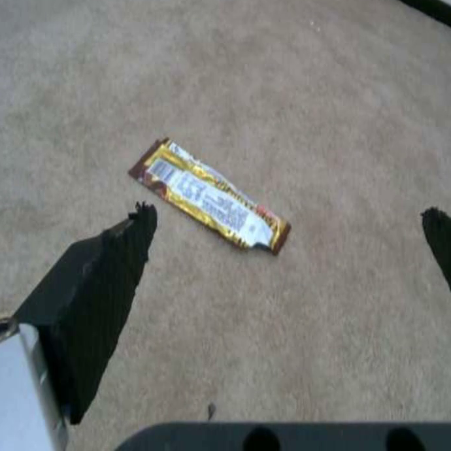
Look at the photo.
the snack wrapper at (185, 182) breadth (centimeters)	6
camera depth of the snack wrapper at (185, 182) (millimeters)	417
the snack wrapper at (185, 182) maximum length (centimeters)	21
